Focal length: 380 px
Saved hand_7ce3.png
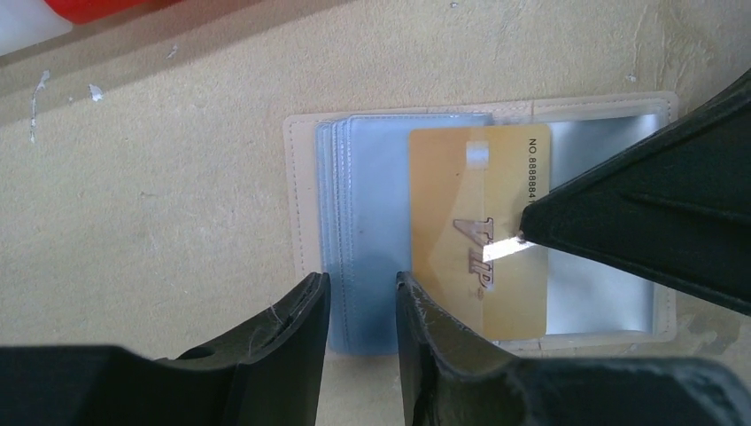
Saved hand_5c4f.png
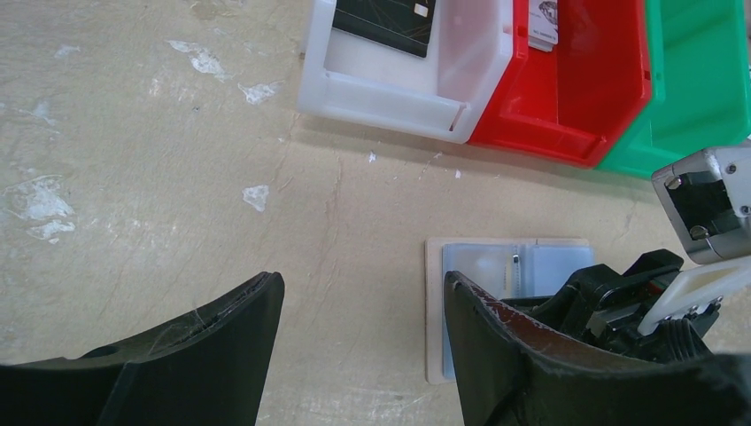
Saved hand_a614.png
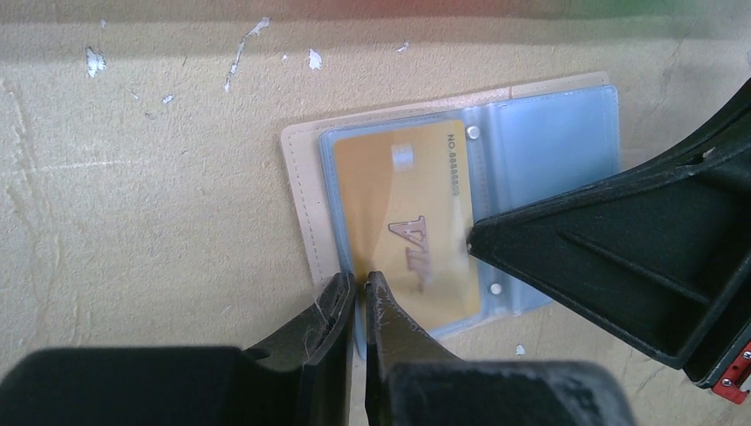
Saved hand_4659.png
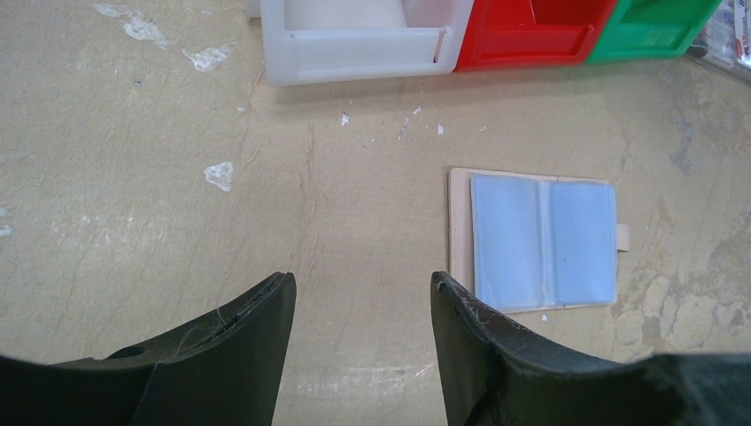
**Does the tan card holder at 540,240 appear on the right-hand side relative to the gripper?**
Yes.

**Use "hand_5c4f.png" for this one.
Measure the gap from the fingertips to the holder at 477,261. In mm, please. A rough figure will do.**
Looks like 161 mm.

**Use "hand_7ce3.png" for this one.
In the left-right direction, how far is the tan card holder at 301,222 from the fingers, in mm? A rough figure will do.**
26 mm to the left or so.

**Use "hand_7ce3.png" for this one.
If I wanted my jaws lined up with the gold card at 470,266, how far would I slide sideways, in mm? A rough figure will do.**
43 mm to the right to line up with the gold card at 470,266.

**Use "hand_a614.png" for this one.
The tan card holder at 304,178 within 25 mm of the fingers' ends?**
No.

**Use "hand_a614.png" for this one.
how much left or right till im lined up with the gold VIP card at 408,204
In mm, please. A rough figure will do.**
Should be 19 mm to the right.

